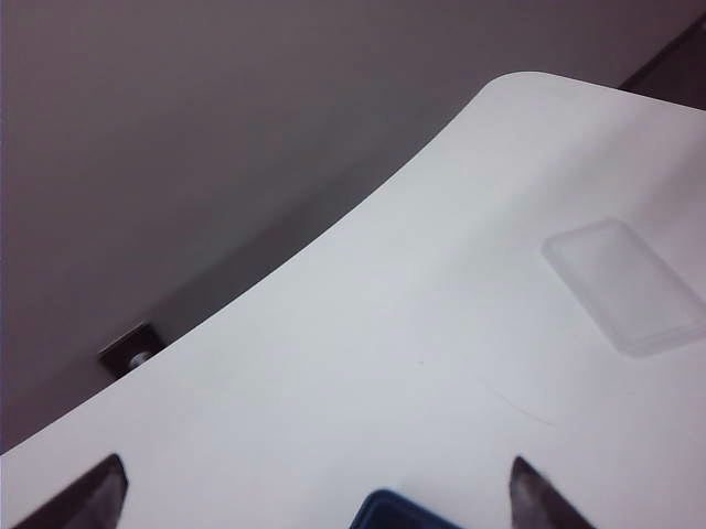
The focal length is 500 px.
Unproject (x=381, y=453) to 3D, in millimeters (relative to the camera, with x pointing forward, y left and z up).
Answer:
(283, -11, -106)

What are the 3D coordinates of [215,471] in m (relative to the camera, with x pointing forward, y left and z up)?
(0.289, 0.084, -0.118)

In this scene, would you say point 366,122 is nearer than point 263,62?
No

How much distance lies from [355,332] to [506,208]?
16.7cm

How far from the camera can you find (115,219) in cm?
57.5

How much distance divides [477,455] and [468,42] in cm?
78.7

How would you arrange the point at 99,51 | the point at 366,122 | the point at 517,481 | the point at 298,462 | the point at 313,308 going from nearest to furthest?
1. the point at 517,481
2. the point at 298,462
3. the point at 313,308
4. the point at 99,51
5. the point at 366,122

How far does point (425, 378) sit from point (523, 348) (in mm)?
65

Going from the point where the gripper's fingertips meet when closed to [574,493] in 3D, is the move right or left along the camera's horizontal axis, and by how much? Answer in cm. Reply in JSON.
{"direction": "right", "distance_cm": 11.7}

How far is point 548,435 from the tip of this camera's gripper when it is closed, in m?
0.222

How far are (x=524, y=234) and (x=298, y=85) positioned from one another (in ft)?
1.364

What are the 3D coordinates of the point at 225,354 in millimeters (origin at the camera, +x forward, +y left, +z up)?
(349, 95, -62)

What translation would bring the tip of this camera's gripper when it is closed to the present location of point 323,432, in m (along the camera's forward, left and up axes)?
(0.201, 0.014, -0.060)

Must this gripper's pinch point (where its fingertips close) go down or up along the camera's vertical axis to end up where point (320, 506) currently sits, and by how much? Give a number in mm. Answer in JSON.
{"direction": "down", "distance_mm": 90}

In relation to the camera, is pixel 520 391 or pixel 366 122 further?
pixel 366 122

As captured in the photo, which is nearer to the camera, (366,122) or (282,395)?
(282,395)

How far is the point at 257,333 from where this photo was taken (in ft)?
1.172

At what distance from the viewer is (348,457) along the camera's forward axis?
284 millimetres

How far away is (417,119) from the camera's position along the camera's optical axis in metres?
0.878

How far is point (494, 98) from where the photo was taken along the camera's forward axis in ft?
1.752

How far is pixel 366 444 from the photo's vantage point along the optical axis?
28.7 cm

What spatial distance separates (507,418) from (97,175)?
0.478 m

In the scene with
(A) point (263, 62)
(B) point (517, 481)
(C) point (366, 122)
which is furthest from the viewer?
(C) point (366, 122)

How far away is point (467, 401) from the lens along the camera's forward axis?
0.297m

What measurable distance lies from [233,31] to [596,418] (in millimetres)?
536

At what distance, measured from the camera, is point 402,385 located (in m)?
0.310

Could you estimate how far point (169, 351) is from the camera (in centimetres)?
35.9
